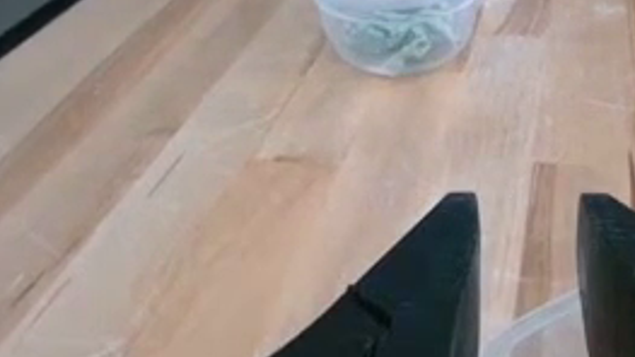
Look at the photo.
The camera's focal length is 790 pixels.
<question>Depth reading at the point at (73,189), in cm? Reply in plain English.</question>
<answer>Approximately 39.4 centimeters.</answer>
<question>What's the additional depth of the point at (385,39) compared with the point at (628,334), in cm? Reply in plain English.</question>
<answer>34.5 centimeters farther.</answer>
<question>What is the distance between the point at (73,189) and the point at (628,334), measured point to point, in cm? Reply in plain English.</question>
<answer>Around 34.4 centimeters.</answer>
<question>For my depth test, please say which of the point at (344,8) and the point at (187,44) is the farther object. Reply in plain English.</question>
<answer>The point at (187,44) is further away.</answer>
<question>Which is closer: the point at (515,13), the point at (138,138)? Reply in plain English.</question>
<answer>Pretty sure it's the point at (138,138).</answer>
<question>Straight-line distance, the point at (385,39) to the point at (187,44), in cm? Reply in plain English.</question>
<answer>Around 14.1 centimeters.</answer>
